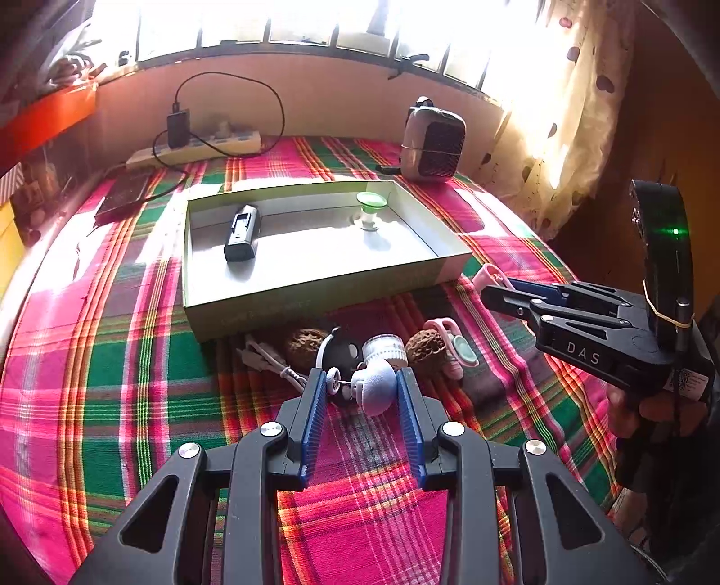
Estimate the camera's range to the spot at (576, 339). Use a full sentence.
The spot at (576, 339) is at a depth of 11.0 cm.

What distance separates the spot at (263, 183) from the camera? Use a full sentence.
The spot at (263, 183) appears at a camera distance of 33.1 cm.

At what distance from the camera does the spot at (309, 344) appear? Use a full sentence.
The depth of the spot at (309, 344) is 16.4 cm.

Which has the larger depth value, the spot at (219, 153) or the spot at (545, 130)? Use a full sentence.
In this photo, of the spot at (219, 153) and the spot at (545, 130), the more distant one is the spot at (545, 130).

